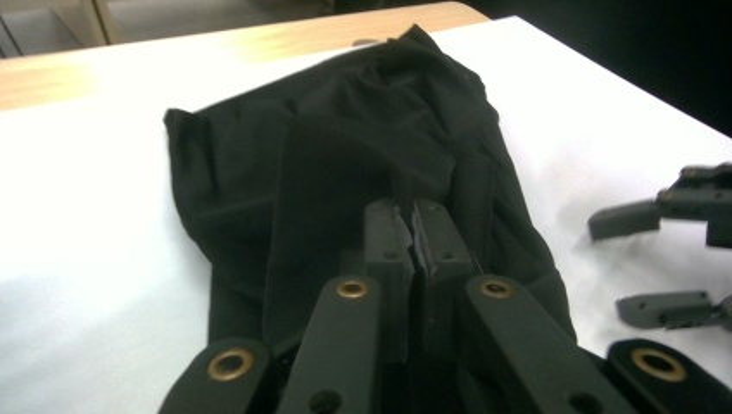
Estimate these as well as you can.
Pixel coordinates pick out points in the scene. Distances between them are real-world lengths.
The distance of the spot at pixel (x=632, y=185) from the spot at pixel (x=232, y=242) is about 331 mm.
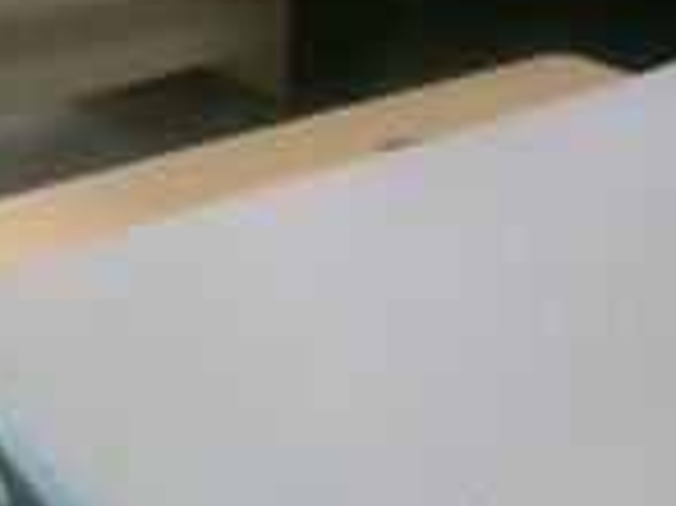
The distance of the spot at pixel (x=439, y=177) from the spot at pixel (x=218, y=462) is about 266 mm.
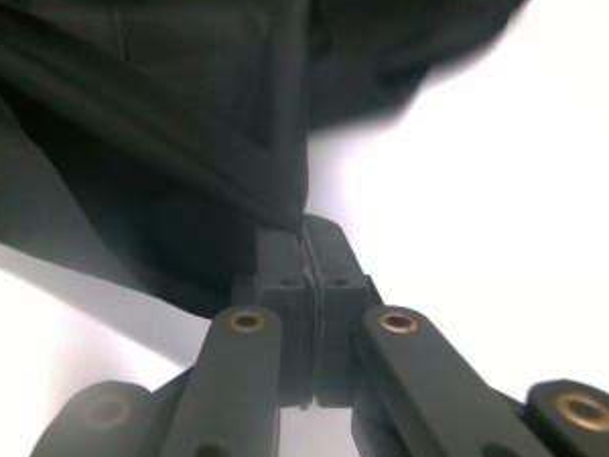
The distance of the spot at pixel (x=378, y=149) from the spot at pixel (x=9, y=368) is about 145 mm.
